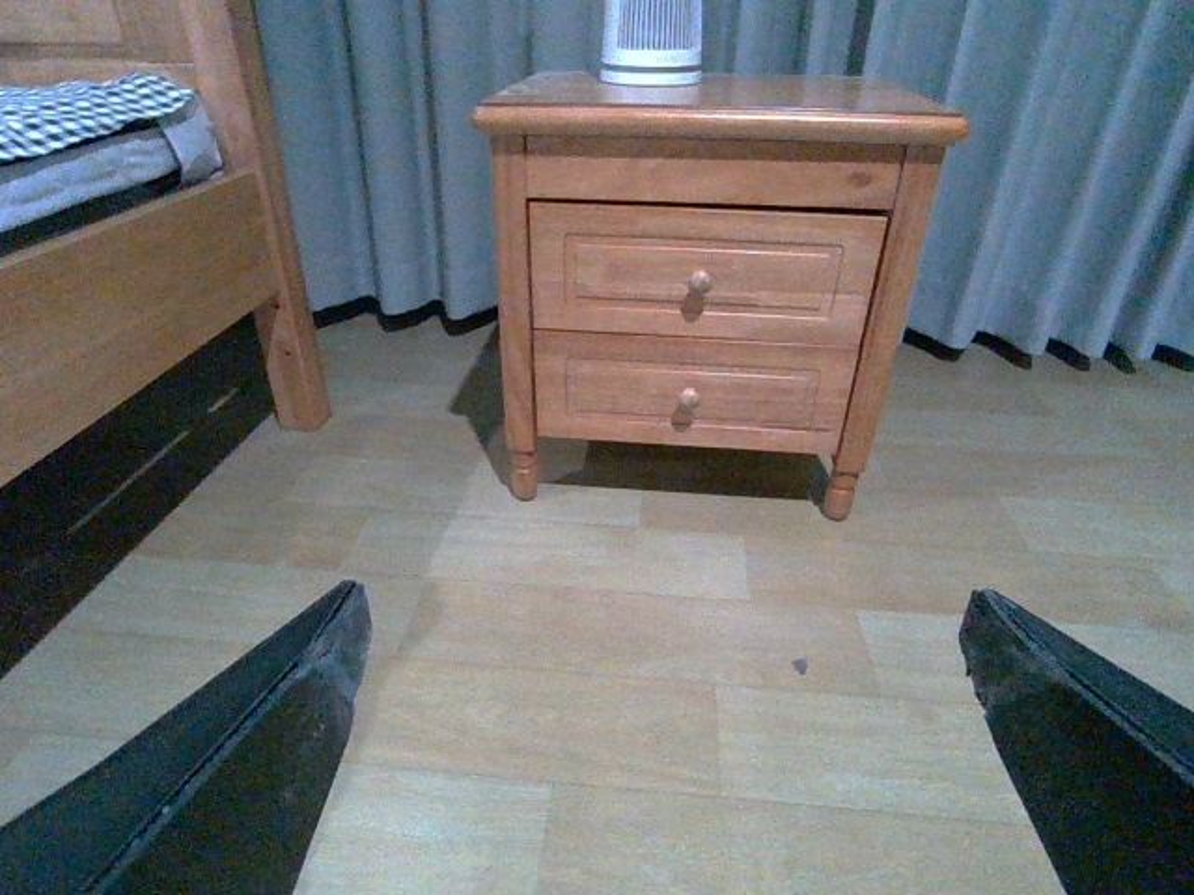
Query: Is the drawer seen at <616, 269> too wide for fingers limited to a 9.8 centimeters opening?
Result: Yes
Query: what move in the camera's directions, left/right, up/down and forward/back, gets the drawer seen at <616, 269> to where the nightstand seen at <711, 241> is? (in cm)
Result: right by 9.5; up by 2.3; back by 2.3
